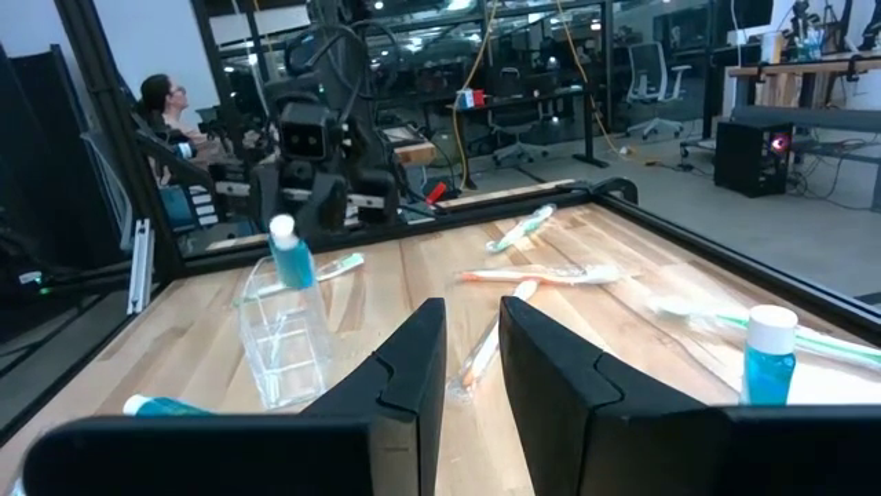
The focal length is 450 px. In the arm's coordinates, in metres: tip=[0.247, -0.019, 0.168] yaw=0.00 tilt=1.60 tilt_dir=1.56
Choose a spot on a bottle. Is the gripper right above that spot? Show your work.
Bottle: pixel (287, 255)
Where the gripper would land: below the picture
Offset right in the picture ~ -0.144 m
Offset up in the picture ~ 0.247 m
Picture right, in the arm's axes = (cos(yaw), sin(yaw)) = (cos(0.00), sin(0.00)) = (1.000, 0.000)
Picture up, in the arm's axes = (-sin(yaw), cos(yaw)) = (0.000, 1.000)
Move = offset right * picture right + offset up * picture up = -0.144 * (1.000, 0.000) + 0.247 * (0.000, 1.000) = (-0.144, 0.247) m
Goal = tip + move = (0.247, -0.019) + (-0.144, 0.247) = (0.103, 0.228) m
Length of the move = sqrt((-0.144)**2 + 0.247**2) = 0.286 m
Lined up (within 0.02 m)? 0.286 >= 0.02, so no
